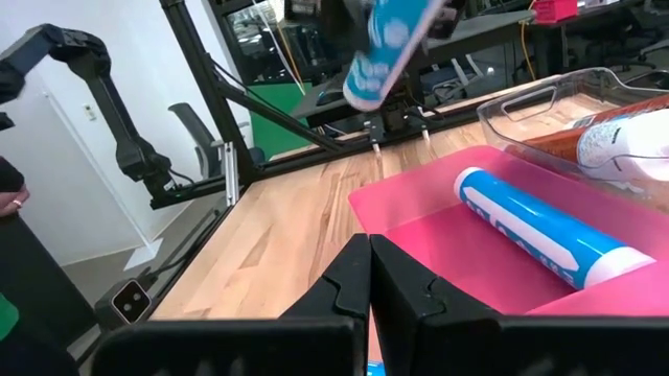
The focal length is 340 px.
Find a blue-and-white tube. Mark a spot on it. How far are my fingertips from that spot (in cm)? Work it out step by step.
Where the fingertips would meet: at (373, 245), depth ≈ 10.9 cm
Blue-and-white tube: at (577, 251), depth ≈ 23.6 cm
Forward = object depth − fingertip depth = 23.6 − 10.9 = 12.7 cm
Right of the fingertips ≈ 15.6 cm
Down from the fingertips ≈ 2.6 cm
Distance = √(forward² + right² + down²) = √(12.7² + 15.6² + 2.6²) = 20.3 cm
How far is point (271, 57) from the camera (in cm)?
411.6
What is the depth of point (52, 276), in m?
1.924
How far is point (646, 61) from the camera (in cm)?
286.4
